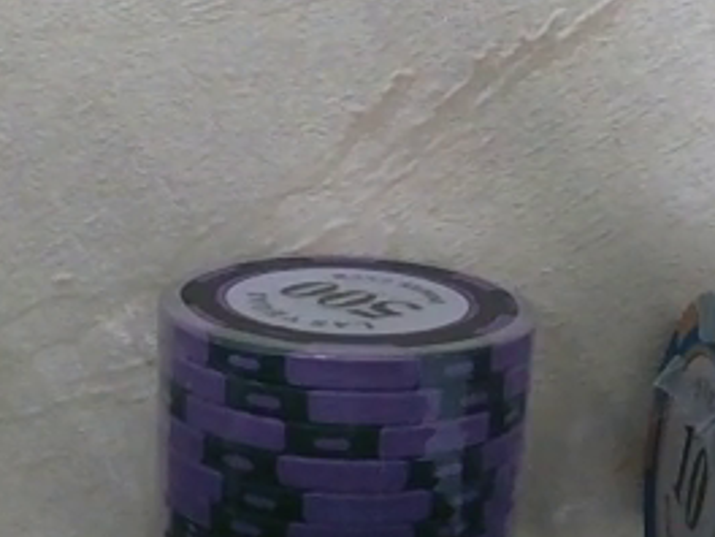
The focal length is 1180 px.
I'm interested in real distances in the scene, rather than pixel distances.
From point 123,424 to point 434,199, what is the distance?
0.050 metres

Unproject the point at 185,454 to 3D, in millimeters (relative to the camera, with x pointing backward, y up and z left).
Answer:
(-111, -18, 16)

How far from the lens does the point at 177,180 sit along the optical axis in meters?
0.145

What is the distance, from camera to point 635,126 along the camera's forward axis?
139mm

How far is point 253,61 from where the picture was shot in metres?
0.141

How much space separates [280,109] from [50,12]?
0.030 m

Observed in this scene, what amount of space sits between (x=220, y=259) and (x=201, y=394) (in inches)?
1.62

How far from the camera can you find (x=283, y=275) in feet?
0.419

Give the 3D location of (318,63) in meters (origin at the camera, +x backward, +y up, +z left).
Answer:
(-0.141, 0.024, 0.005)

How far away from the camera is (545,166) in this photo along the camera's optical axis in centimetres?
14.1

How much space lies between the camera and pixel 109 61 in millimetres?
142

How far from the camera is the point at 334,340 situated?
10.6 centimetres

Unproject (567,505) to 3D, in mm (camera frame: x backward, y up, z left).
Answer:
(-151, -30, -27)

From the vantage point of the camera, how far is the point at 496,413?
11.2 cm

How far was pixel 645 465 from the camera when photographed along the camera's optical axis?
0.147 metres

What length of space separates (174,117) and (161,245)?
0.053ft
